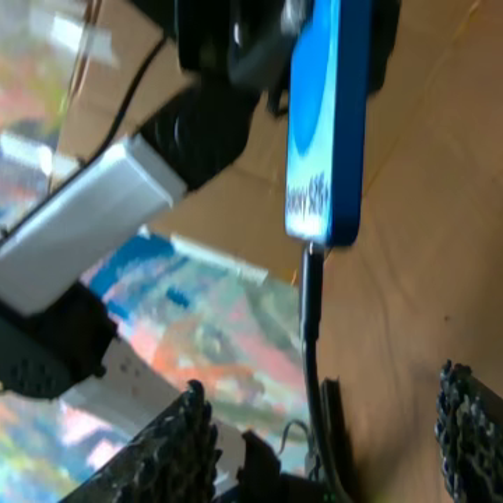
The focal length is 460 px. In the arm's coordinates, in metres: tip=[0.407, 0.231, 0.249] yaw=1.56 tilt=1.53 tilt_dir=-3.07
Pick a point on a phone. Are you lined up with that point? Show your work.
Phone: at (330, 56)
Going straight down, the gripper lands: right of the image
Offset right in the image ≈ 0.058 m, after correcting for the viewing angle (in raw pixels, the point is left of the landing spot)
Offset up in the image ≈ 0.051 m
Image right, in the arm's axes = (cos(yaw), sin(yaw)) = (cos(1.56), sin(1.56)) = (0.011, 1.000)
Image up, in the arm's axes = (-sin(yaw), cos(yaw)) = (-1.000, 0.011)
Move = offset right × image right + offset up × image up = 0.058 × (0.011, 1.000) + 0.051 × (-1.000, 0.011) = (-0.050, 0.059) m
Target = tip + move = (0.407, 0.231) + (-0.050, 0.059) = (0.357, 0.290) m
Length of the move = √((-0.050)² + 0.059²) = 0.077 m
Lined up (within 0.02 m)? 0.077 ≥ 0.02, so no
